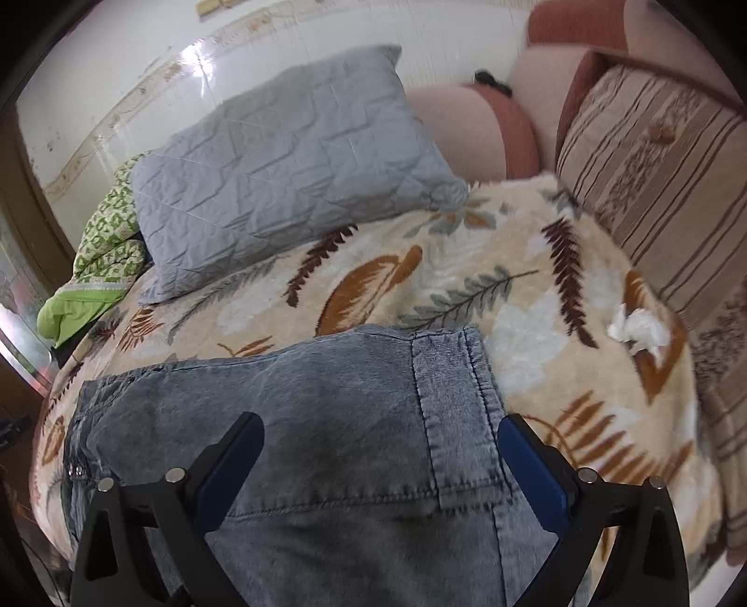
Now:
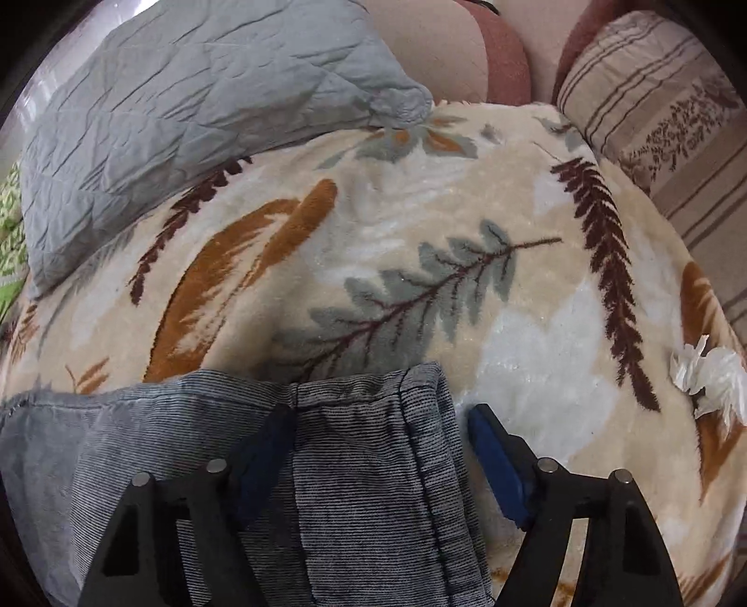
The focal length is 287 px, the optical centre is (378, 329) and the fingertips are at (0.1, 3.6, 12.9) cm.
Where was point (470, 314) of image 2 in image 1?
[489, 307]
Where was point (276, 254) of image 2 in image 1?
[399, 279]
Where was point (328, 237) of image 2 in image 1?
[420, 275]
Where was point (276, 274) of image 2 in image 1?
[399, 288]
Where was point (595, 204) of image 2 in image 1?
[564, 248]
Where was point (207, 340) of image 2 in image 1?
[356, 322]
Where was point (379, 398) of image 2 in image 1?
[455, 332]
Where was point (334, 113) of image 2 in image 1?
[409, 201]
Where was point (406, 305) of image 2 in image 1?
[459, 304]
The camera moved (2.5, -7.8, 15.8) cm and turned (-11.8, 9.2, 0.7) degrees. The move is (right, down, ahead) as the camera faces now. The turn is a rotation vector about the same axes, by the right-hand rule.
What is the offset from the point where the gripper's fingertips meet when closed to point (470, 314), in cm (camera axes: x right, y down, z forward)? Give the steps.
Match in image 1: (489, 307)
Lens distortion: small
With the camera's turn undone = (489, 307) rotated by (11.8, -9.2, -0.7) degrees = (441, 247)
Shift in y = 247 - 314 = -67 px
Pixels from centre = 247 - 329 = -82 px
Depth = (focal length × move down - pixels from centre × move ahead) / shift = (287 × (-7.8) - (-82) × 15.8) / (-67) = (-2238.6 - (-1295.6)) / (-67) = -943 / (-67) = 14.1 cm
Right of the camera = (x - centre x) × depth / focal length = (470 - 378) × 14.1 / 287 = 4.5 cm
Down from the camera = (y - centre y) × depth / focal length = (314 - 329) × 14.1 / 287 = -0.7 cm
Offset = (right, down, depth) - fingertips = (4.5, -0.7, 14.1) - (0.1, 3.6, 12.9) = (4.4, -4.3, 1.2) cm
Would closing now pinch that exact spot? no
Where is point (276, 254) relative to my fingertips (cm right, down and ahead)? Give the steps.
Match in image 1: (399, 279)
Lens distortion: too large to triangulate
Depth by eye ≈ 13.8 cm
Right of the camera ≈ -5.3 cm
Down from the camera ≈ -3.8 cm
Offset = (right, down, depth) - fingertips = (-5.3, -3.8, 13.8) - (0.1, 3.6, 12.9) = (-5.4, -7.4, 0.9) cm
Would closing now pinch that exact spot? no
